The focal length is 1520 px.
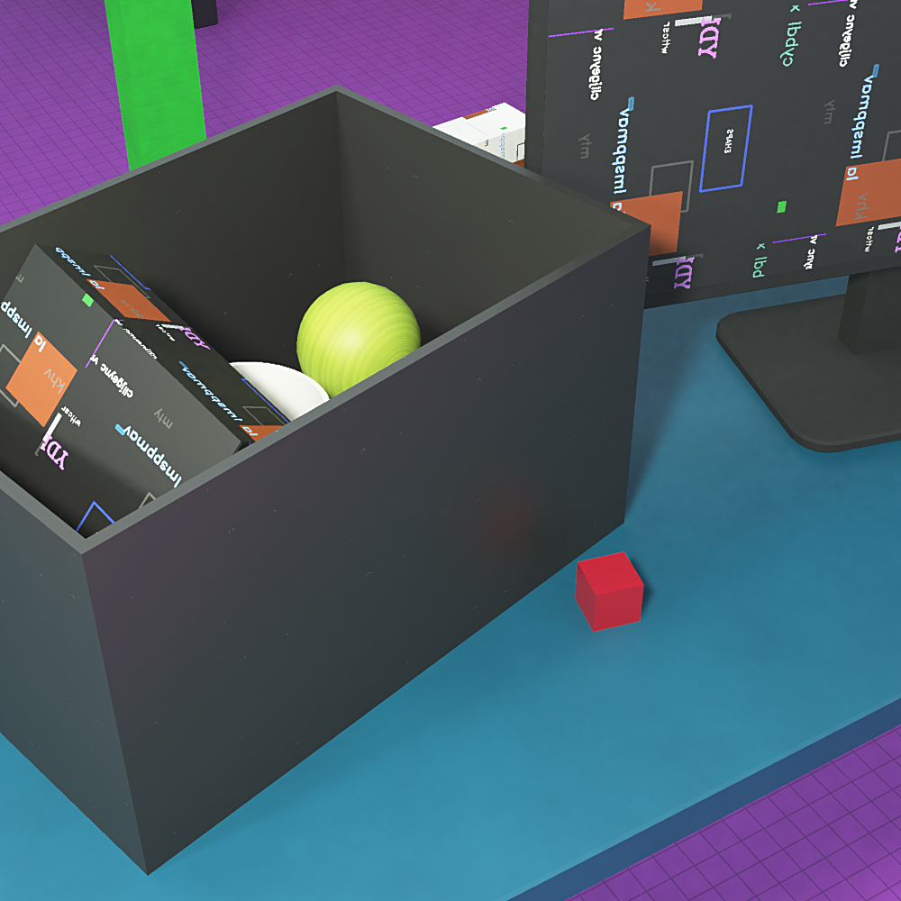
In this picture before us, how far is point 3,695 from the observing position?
810 millimetres

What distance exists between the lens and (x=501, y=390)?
0.812 m

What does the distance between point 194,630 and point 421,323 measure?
1.234 feet

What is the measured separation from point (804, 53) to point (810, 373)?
0.252 metres

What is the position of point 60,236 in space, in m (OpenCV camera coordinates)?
(-0.224, -0.123, 0.874)

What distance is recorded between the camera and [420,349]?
75.3cm

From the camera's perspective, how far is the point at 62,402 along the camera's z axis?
74.7 centimetres

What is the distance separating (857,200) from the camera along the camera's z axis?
1.015 metres

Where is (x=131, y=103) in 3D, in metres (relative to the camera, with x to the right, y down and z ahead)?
(-0.450, -0.490, 2.146)

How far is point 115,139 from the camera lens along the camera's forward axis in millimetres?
3353

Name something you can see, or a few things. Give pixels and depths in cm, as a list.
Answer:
- cube (608,591): 89.1 cm

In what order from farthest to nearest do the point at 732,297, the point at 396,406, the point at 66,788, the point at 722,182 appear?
1. the point at 732,297
2. the point at 722,182
3. the point at 66,788
4. the point at 396,406

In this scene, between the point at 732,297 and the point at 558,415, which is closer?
the point at 558,415

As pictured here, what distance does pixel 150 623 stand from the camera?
687mm

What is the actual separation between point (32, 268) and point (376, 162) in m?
0.297

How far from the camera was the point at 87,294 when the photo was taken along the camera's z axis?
0.739 meters

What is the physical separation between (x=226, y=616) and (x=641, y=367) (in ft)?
1.598

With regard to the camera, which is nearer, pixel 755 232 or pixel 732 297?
pixel 755 232
